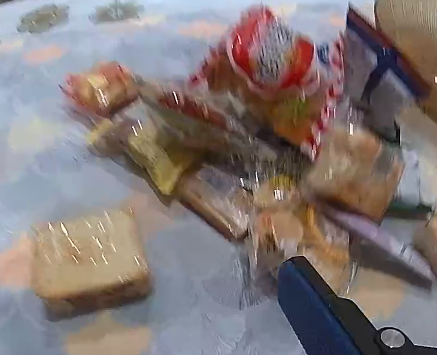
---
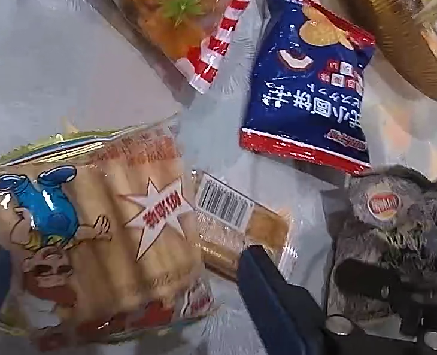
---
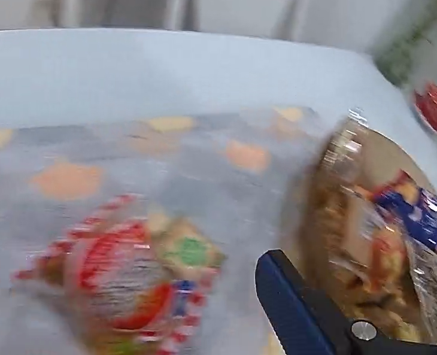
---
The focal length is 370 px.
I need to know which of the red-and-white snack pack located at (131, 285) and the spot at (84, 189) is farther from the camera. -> The spot at (84, 189)
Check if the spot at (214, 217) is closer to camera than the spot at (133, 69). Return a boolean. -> True
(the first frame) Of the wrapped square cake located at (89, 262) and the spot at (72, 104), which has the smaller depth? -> The wrapped square cake located at (89, 262)
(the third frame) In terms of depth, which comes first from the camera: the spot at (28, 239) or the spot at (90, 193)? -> The spot at (28, 239)
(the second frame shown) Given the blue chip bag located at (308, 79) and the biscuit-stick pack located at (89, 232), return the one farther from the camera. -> The blue chip bag
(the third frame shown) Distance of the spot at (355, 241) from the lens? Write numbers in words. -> Thirty-two centimetres
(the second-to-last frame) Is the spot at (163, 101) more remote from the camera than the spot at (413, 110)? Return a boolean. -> False
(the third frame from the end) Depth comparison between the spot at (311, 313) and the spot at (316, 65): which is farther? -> The spot at (316, 65)
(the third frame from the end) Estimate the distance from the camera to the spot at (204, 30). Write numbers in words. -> Forty-three centimetres
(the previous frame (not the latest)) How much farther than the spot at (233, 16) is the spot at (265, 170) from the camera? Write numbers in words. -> Four centimetres
